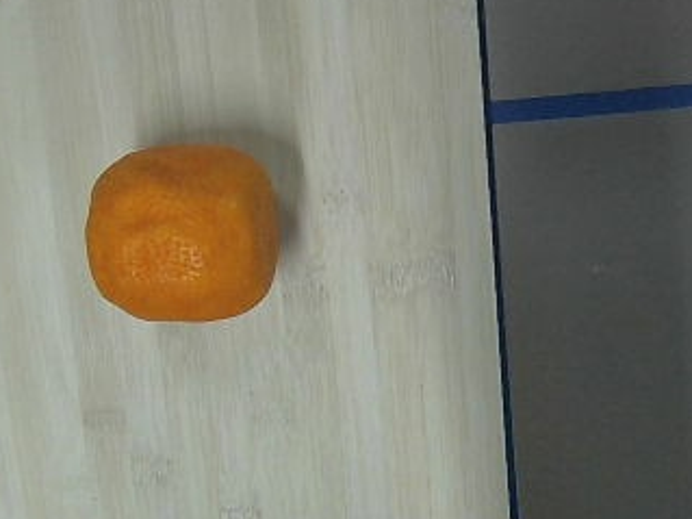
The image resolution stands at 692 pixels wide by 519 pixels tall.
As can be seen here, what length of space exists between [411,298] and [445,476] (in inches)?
3.35

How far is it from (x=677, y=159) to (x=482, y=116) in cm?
8.9

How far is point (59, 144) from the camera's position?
441 mm

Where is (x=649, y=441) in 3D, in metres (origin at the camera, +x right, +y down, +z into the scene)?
(0.141, 0.085, 0.457)

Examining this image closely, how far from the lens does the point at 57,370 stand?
18.14 inches

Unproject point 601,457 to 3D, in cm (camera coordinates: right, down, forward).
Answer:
(11.9, 9.2, 46.0)

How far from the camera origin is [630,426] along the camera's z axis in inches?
17.95

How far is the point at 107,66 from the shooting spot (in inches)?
17.04

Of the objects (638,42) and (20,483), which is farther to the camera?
(20,483)

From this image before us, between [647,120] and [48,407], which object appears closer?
[647,120]

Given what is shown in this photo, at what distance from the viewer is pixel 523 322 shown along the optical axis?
0.45 metres

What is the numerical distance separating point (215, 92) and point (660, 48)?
191 millimetres

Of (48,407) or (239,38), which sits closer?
(239,38)

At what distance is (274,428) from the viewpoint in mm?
458

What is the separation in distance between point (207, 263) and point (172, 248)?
0.01m

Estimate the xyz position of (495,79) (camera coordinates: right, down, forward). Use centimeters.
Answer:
(6.5, -7.8, 43.0)

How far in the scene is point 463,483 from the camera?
457mm

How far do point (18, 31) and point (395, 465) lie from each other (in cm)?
24.8

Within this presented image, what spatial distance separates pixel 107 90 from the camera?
17.12 inches

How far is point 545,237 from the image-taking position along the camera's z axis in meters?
0.44
